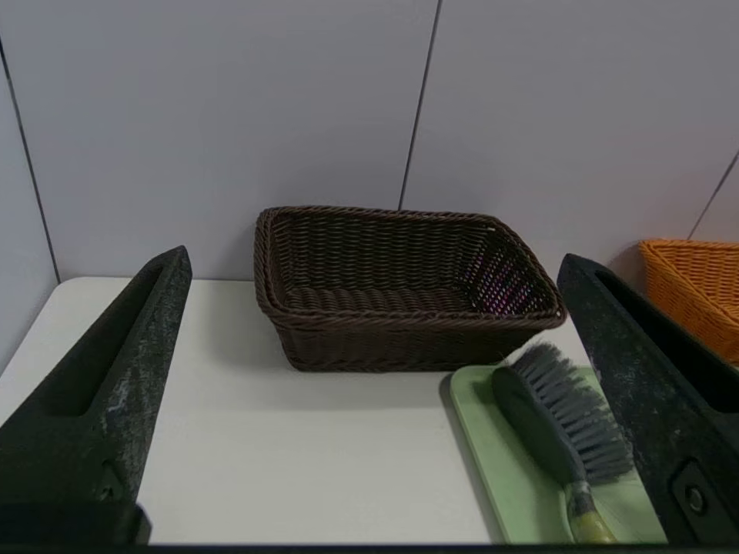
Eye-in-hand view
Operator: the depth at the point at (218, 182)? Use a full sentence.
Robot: Measured from the camera, the point at (218, 182) is 54 centimeters away.
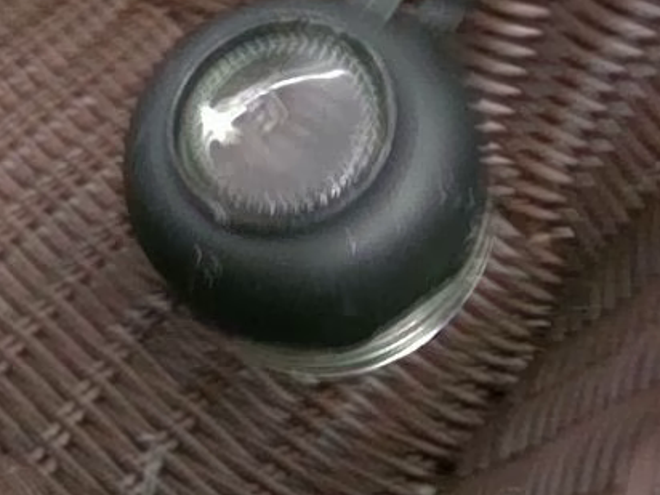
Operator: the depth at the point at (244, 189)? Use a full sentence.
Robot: Measured from the camera, the point at (244, 189) is 20 centimeters away.
